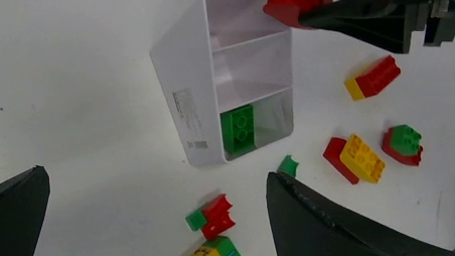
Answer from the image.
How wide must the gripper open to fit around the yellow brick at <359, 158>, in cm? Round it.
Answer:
Approximately 4 centimetres.
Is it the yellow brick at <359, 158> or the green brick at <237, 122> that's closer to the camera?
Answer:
The green brick.
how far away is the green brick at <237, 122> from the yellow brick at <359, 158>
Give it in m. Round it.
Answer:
Approximately 0.18 metres.
